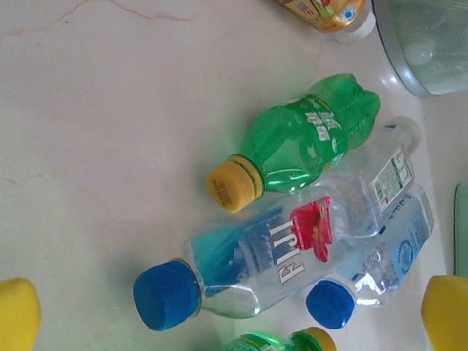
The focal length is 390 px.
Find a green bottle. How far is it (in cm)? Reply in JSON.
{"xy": [293, 140], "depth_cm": 24.3}
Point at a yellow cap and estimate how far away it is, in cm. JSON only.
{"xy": [234, 183], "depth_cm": 22.2}
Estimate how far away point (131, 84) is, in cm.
22.9
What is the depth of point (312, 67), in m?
0.354
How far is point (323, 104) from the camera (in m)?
0.265
